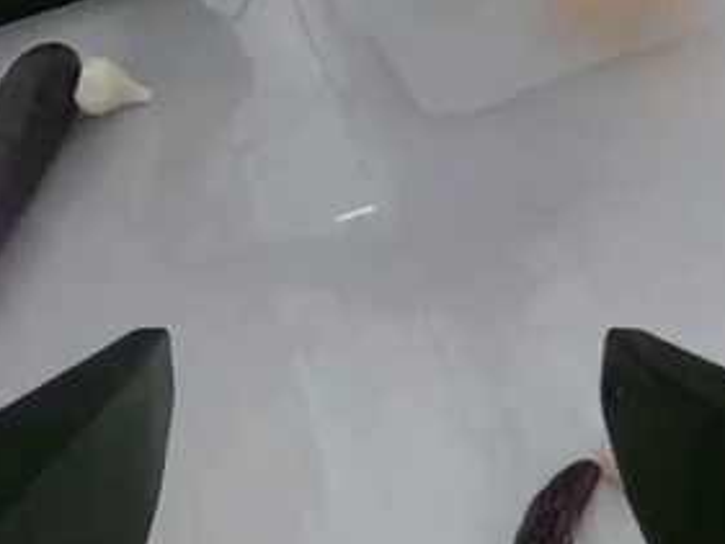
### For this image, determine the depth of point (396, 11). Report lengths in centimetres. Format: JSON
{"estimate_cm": 49}

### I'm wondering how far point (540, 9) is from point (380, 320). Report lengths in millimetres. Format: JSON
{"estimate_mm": 172}

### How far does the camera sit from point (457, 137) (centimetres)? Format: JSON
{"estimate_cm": 43}

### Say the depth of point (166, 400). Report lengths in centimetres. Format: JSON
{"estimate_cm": 10}

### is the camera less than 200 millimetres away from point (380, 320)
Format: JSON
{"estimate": false}

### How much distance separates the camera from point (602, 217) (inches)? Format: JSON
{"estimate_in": 15}

